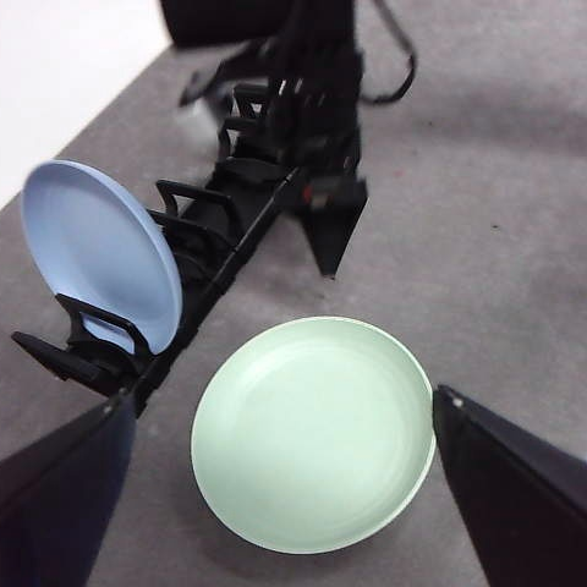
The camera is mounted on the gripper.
The straight-line distance between the gripper tips and the pale green plate at pixel 312,431 is 0.34 meters.
Relative to the gripper, the blue plate at pixel 98,251 is on the left.
Looking down the gripper's axis, the fingertips are behind the blue plate at pixel 98,251 by 0.40 meters.
